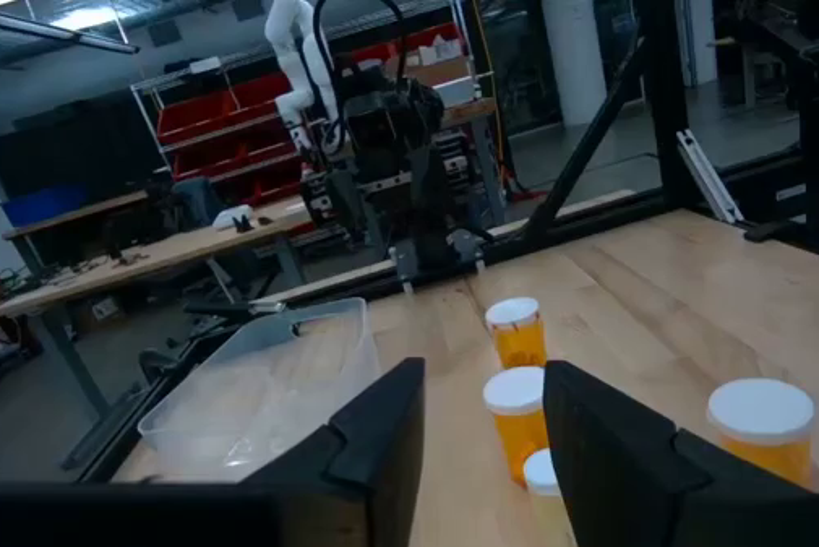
Centering the tool tip on the round white cap near 513,391 calls for a sideways translation of three centimetres to the right.
The approach-axis offset between the TCP and the round white cap near 513,391 is twenty centimetres.
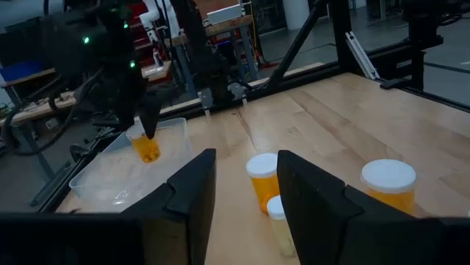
Centering the tool tip on the round white cap near 261,166 calls for a sideways translation of three centimetres to the right.
The approach-axis offset between the TCP and the round white cap near 261,166 is twenty centimetres.
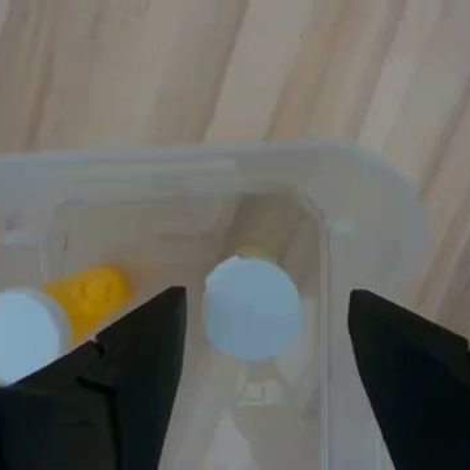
Centering the tool tip on the white cap near 18,321 calls for a sideways translation of seven centimetres to the left.
